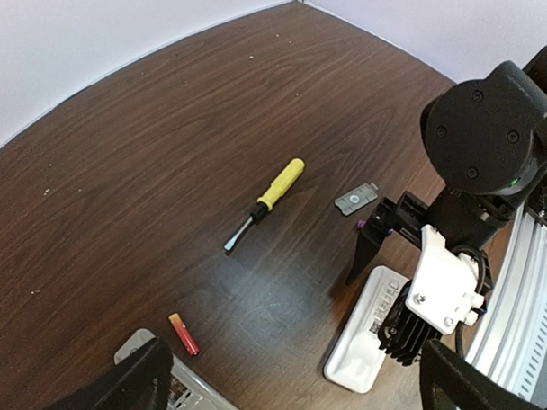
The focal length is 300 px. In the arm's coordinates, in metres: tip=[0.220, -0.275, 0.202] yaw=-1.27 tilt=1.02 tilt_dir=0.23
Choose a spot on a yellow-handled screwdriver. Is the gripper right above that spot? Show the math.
Yellow-handled screwdriver: at (289, 175)
Where the gripper would land: (269, 374)
Error right in the image ≈ 0.013 m
Error up in the image ≈ 0.220 m
Image right, in the arm's axes = (cos(yaw), sin(yaw)) = (cos(-1.27), sin(-1.27)) = (0.296, -0.955)
Image up, in the arm's axes = (-sin(yaw), cos(yaw)) = (0.955, 0.296)
Move = error right · image right + error up · image up = 0.013 · (0.296, -0.955) + 0.220 · (0.955, 0.296) = (0.214, 0.053) m
New position = tip + move = (0.220, -0.275) + (0.214, 0.053) = (0.434, -0.222) m
Distance to move = √(0.214² + 0.053²) = 0.220 m
Lined up (within 0.02 m)? 0.220 ≥ 0.02, so no
